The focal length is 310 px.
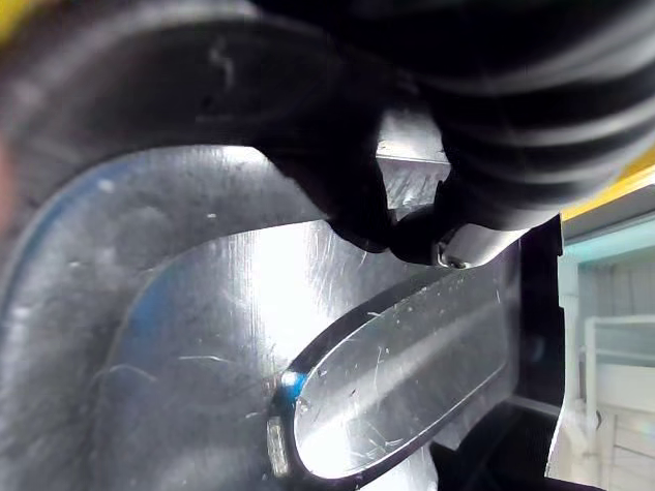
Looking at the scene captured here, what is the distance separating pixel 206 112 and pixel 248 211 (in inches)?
1.09

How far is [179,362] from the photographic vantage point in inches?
3.44

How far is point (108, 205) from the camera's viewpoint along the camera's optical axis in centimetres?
7.5

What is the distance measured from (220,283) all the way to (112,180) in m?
0.04

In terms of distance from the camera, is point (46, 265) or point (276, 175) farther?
point (276, 175)

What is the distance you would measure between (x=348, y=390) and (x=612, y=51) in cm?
11.5

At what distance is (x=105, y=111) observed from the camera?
0.225ft

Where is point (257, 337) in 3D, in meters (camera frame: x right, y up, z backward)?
(-0.023, -0.030, -0.100)

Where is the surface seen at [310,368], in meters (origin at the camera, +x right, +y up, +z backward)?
(-0.006, -0.044, -0.110)

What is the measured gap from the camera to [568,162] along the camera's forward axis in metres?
0.05

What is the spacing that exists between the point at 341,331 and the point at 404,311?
0.108ft

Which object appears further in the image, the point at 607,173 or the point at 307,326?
the point at 307,326

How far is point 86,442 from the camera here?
0.11m

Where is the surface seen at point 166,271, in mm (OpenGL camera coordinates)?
(-44, -7, -85)

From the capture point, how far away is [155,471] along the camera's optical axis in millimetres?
113

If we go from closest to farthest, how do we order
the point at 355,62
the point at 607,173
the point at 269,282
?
the point at 607,173
the point at 355,62
the point at 269,282

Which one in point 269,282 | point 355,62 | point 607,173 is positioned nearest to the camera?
point 607,173

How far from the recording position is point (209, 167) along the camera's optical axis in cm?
8.6

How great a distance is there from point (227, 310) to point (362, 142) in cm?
6.7

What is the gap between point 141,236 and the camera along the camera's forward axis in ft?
0.27

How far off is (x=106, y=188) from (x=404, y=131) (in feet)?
0.27

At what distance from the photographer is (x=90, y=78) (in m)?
0.07
